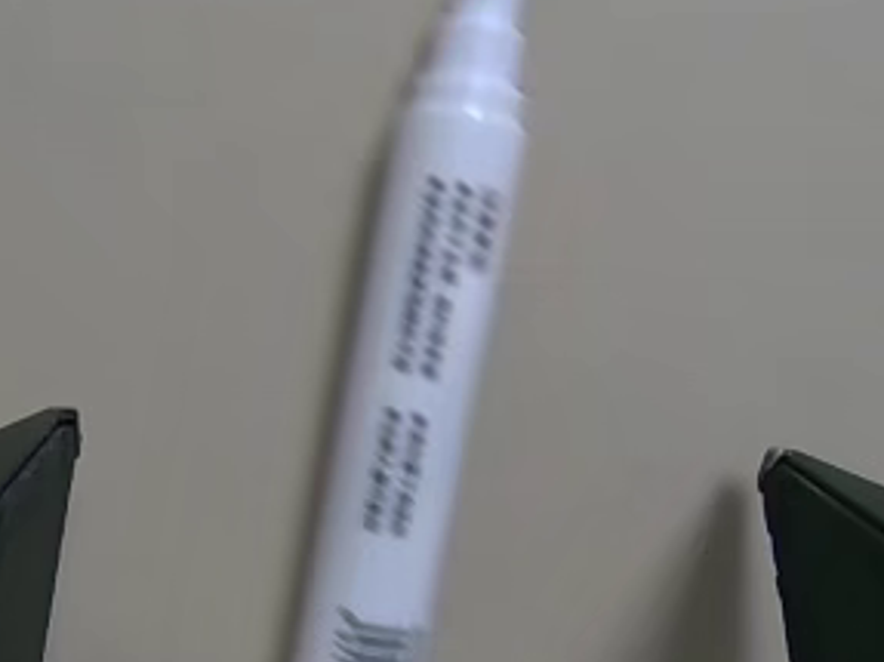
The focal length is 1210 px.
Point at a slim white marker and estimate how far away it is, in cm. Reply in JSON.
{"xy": [392, 466], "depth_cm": 13.5}
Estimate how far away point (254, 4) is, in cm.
13.6
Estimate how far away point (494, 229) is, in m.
0.133
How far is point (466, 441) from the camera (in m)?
0.138
